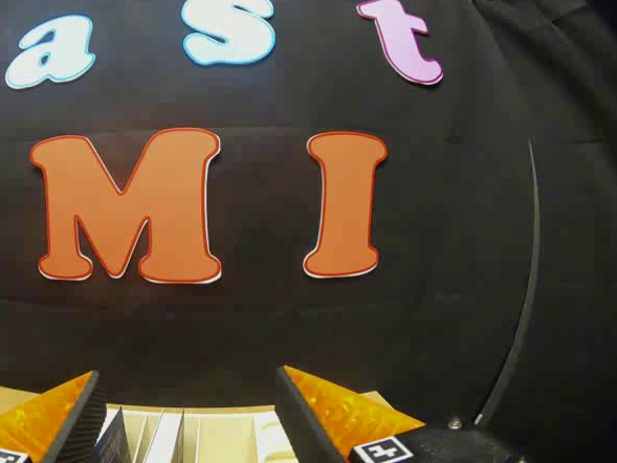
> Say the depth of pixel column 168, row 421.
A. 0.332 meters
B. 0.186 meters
A
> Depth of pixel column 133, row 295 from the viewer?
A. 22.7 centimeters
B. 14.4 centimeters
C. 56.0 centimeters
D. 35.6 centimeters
C
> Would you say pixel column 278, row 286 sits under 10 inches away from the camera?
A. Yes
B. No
B
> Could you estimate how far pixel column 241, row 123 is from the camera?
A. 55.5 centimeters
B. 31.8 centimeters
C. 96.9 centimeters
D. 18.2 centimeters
A
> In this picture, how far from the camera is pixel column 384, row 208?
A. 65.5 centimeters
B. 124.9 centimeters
A
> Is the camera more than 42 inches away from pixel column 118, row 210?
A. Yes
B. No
B
